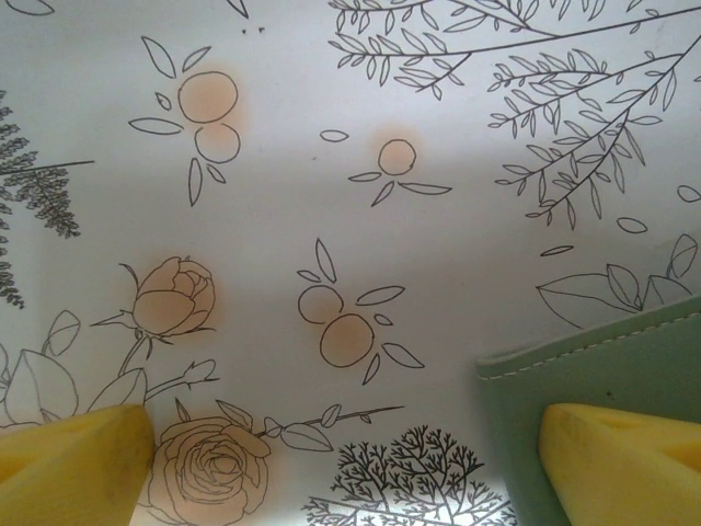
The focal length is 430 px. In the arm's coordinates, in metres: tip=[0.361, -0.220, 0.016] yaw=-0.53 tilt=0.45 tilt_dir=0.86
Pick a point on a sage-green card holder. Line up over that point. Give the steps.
Sage-green card holder: at (636, 364)
Going straight down, the gripper lands at: (361, 414)
Offset right in the image ≈ 0.057 m
Offset up in the image ≈ 0.012 m
Image right, in the arm's axes = (cos(yaw), sin(yaw)) = (cos(-0.53), sin(-0.53)) = (0.863, -0.506)
Image up, in the arm's axes = (-sin(yaw), cos(yaw)) = (0.506, 0.863)
Move = offset right × image right + offset up × image up = 0.057 × (0.863, -0.506) + 0.012 × (0.506, 0.863) = (0.055, -0.018) m
Goal = tip + move = (0.361, -0.220) + (0.055, -0.018) = (0.416, -0.238) m
Length of the move = √(0.055² + (-0.018)²) = 0.058 m
Lined up to begin with (within 0.02 m)? 0.058 ≥ 0.02, so no
